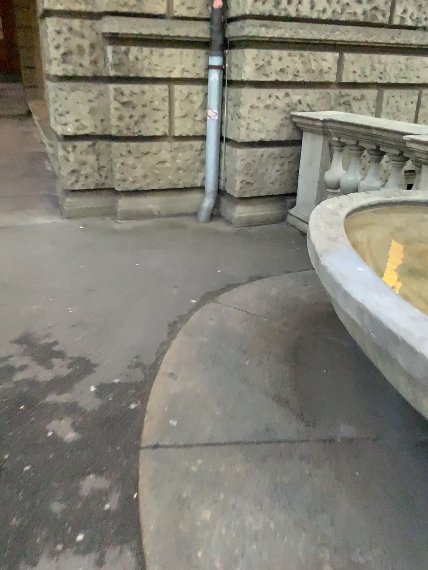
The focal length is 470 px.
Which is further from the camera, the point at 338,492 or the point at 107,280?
the point at 107,280

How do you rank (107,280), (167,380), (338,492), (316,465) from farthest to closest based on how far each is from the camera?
(107,280), (167,380), (316,465), (338,492)

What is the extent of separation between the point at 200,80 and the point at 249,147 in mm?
779

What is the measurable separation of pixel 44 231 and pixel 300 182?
2.43 m

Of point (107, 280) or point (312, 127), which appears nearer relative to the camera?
point (107, 280)

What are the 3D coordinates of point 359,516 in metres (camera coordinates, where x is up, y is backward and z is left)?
(-0.83, -1.64, -0.51)

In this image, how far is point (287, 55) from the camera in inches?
167

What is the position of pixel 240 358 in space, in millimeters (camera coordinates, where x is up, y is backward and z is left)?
(-424, -2514, -147)

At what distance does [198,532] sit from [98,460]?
506 millimetres

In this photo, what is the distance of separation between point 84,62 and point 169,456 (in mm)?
3633

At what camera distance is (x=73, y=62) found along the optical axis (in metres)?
4.20

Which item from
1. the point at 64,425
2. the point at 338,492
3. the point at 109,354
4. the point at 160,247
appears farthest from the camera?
the point at 160,247

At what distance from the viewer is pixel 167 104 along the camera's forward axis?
4.48 metres

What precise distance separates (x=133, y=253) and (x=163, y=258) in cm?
26

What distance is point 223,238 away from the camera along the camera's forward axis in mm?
4277

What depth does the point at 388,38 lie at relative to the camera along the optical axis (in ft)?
14.6

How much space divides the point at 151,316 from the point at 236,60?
2.59 metres

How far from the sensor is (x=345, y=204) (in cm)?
254

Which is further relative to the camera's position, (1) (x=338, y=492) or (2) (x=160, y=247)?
(2) (x=160, y=247)

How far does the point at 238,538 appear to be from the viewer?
1.56 m

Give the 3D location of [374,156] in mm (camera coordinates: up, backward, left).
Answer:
(976, -3752, -1281)

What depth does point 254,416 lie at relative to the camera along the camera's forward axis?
2.11 m

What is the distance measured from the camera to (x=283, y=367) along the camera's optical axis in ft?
8.04
